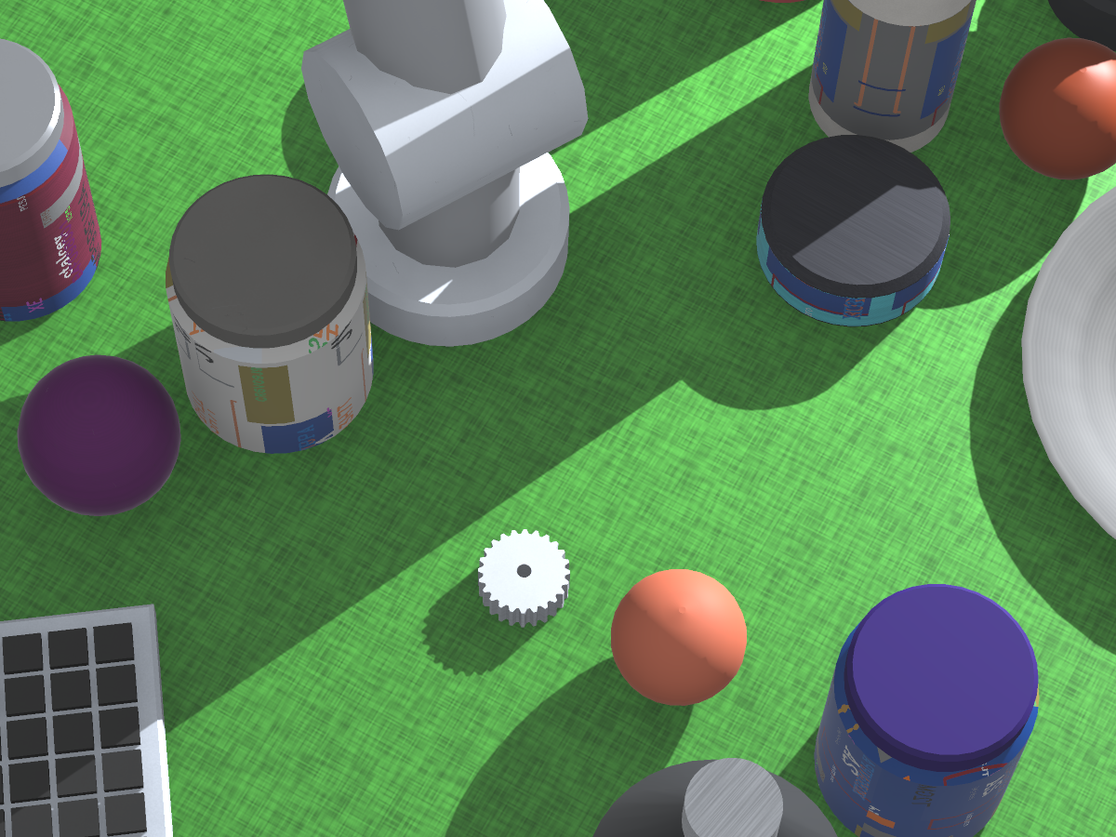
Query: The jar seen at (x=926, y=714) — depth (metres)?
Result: Approximately 1.13 meters.
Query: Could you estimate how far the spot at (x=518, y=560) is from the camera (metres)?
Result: Approximately 1.25 meters.
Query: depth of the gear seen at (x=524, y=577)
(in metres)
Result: Approximately 1.25 meters.
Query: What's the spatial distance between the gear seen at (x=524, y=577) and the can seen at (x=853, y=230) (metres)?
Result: Approximately 0.22 meters.
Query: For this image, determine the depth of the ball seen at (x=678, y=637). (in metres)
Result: Approximately 1.20 meters.
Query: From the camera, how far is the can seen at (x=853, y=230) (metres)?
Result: Approximately 1.31 meters.
